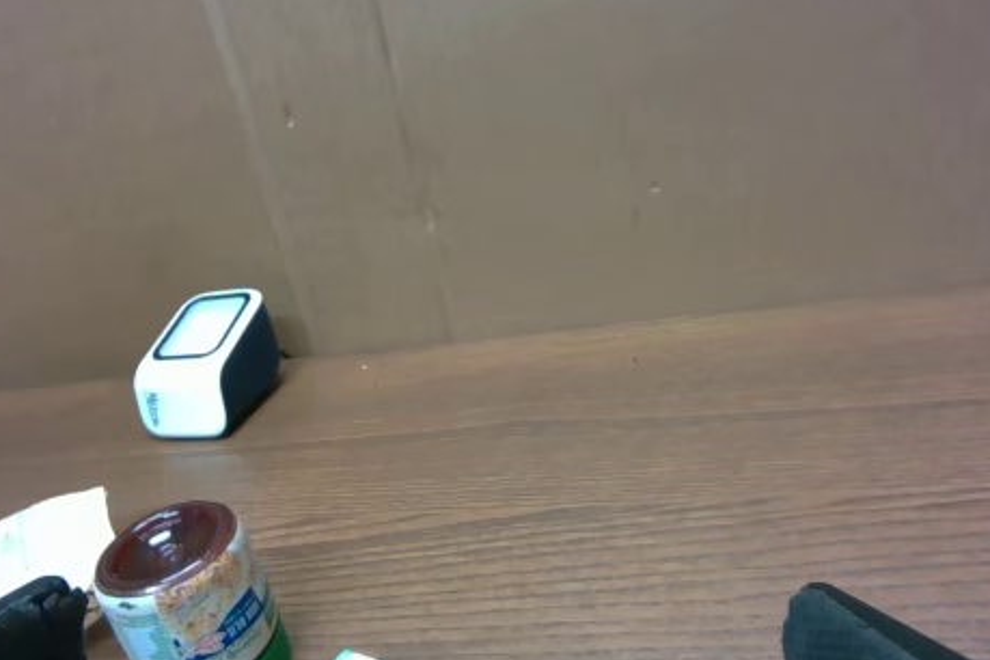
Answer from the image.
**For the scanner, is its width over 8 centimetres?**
yes

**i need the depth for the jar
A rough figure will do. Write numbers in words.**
twenty-nine centimetres

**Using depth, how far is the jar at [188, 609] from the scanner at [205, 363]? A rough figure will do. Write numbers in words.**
thirty-one centimetres

